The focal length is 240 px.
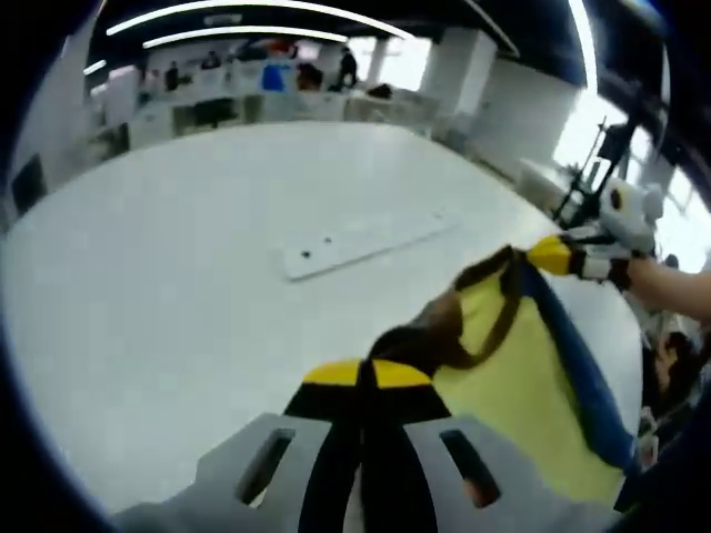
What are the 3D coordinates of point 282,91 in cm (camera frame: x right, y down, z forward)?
(-62.8, -128.0, 139.0)

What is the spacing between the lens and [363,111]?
2263 millimetres

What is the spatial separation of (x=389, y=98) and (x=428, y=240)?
2.70 m

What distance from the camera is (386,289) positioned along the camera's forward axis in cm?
23.2

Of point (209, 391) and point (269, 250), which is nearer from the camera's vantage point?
point (209, 391)

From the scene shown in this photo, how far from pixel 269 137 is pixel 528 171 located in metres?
2.04

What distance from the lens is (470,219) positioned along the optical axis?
1.286ft

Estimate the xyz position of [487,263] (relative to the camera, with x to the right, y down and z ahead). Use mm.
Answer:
(99, 3, 174)

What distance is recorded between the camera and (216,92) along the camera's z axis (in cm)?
122.3

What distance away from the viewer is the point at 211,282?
0.19 m

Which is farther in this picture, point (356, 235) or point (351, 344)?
point (356, 235)

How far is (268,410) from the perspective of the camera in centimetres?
12.7

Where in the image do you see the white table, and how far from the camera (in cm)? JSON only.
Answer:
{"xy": [168, 254], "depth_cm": 19.1}

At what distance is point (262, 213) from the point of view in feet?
0.90

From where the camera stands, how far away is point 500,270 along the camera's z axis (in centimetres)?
18.8

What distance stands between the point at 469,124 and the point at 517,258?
3574mm

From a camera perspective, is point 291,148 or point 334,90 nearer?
point 291,148

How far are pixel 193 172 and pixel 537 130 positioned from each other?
16.643 feet
